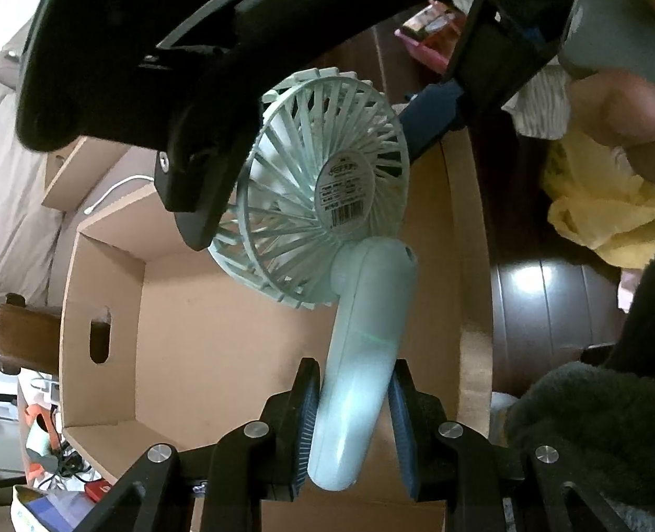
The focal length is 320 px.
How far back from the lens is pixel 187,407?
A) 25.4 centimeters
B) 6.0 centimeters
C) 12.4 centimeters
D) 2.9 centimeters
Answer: A) 25.4 centimeters
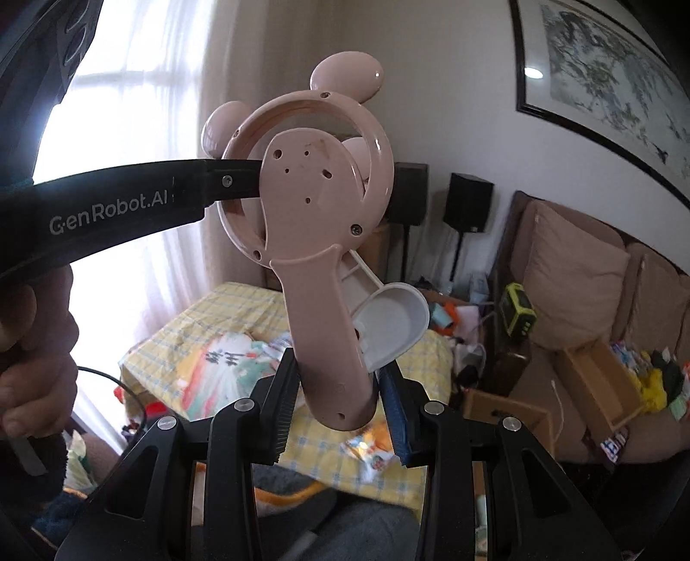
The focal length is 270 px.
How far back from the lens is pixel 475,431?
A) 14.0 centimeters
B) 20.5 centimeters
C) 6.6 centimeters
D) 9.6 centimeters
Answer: C) 6.6 centimeters
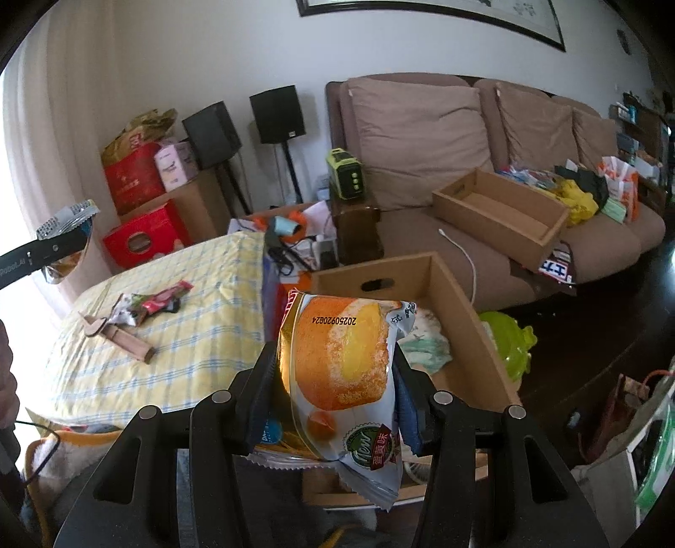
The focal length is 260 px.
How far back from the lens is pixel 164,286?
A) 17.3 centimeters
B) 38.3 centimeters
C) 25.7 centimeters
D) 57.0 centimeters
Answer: B) 38.3 centimeters
